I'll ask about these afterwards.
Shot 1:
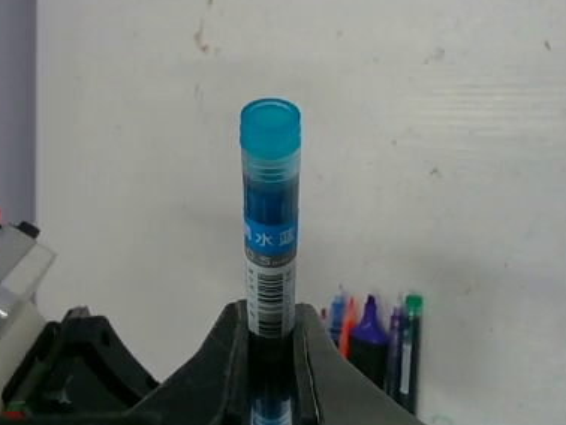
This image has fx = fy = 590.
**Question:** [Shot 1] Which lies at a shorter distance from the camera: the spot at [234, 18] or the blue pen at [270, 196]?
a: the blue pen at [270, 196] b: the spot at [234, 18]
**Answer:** a

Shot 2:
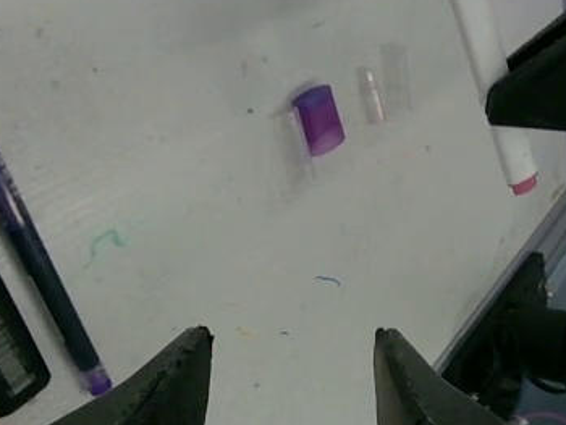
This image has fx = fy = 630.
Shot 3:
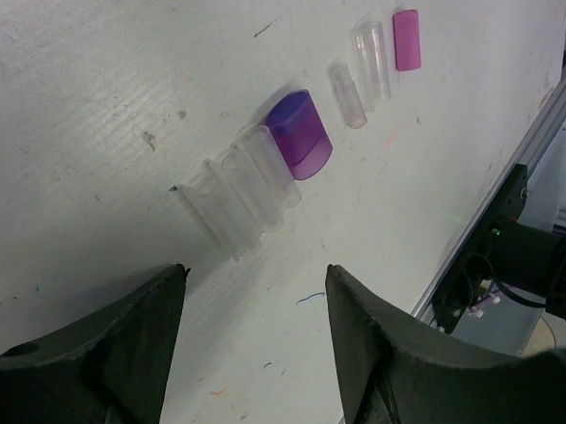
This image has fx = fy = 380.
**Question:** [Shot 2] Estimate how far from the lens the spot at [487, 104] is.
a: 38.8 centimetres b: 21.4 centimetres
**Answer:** b

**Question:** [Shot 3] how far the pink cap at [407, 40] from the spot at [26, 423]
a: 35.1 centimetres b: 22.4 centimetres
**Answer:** b

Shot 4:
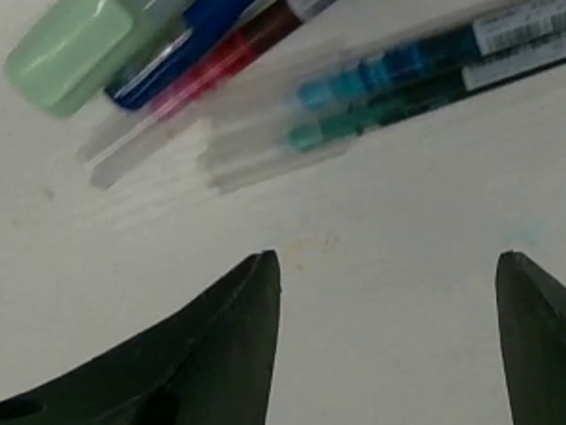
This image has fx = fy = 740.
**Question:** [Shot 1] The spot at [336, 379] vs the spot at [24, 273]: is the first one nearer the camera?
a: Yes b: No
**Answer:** a

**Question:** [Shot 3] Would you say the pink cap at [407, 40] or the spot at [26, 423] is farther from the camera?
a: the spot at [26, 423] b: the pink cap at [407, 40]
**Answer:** b

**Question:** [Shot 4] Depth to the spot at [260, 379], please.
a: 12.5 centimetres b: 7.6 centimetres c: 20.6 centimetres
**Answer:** a

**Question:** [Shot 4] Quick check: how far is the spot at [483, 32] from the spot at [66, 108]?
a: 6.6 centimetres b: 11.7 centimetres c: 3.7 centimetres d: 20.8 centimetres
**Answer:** b

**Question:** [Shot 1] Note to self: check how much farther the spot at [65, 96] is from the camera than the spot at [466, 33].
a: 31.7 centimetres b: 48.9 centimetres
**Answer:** a

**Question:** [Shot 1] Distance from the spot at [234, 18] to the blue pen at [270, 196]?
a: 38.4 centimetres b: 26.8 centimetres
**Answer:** a

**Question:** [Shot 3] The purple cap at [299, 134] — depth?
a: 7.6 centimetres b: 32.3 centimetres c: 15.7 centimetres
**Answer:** c

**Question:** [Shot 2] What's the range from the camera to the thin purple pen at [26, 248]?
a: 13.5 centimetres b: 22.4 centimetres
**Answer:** b

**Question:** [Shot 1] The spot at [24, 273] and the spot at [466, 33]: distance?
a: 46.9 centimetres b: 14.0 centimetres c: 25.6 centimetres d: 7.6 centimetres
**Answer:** c

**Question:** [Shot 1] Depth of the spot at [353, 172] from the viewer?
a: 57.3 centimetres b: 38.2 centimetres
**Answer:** b

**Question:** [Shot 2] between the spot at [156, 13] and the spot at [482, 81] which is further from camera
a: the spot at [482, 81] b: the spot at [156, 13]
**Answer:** b

